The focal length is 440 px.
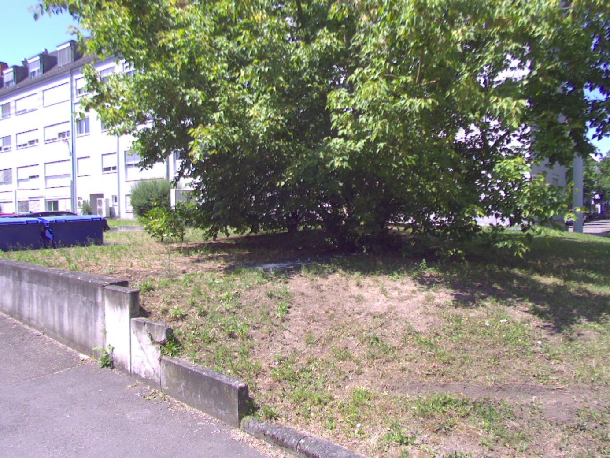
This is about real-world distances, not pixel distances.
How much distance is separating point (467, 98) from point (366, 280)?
6.97 ft

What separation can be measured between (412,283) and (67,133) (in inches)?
1490

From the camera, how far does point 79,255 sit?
7.06m

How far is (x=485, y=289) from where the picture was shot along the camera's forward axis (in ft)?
16.2

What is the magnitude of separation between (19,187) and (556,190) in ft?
151

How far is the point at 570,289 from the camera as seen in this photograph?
4.94 m

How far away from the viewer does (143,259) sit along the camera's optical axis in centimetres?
658

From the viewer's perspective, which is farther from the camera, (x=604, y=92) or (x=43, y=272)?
(x=604, y=92)

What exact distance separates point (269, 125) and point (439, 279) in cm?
267

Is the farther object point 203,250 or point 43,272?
point 203,250

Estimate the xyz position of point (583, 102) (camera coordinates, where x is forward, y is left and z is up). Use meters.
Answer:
(6.38, -3.99, 1.77)

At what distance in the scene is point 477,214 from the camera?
5.79 metres

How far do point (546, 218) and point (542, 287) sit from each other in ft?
3.02

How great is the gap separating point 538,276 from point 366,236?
249cm

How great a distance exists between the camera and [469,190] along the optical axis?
6232 mm

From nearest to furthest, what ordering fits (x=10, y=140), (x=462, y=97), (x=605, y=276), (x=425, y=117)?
(x=462, y=97) < (x=425, y=117) < (x=605, y=276) < (x=10, y=140)

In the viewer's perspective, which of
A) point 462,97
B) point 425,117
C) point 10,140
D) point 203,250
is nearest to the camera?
point 462,97

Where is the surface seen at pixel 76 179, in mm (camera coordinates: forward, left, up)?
(34446, 18240, 3844)

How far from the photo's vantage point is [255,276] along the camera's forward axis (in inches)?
200

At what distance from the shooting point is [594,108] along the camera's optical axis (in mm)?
6183

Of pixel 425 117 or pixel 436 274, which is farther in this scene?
pixel 436 274

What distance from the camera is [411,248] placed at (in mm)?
7386

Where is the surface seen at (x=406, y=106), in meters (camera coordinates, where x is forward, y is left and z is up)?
(4.18, -0.97, 1.13)
